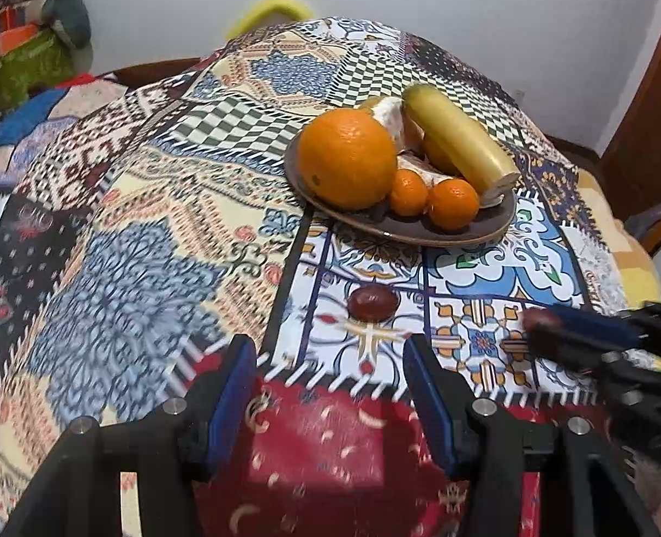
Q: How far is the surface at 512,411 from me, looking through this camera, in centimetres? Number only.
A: 14.3
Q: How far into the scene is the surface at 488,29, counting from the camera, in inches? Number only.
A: 44.3
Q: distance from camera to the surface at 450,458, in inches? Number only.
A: 2.6
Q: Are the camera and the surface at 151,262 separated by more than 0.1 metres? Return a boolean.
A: True
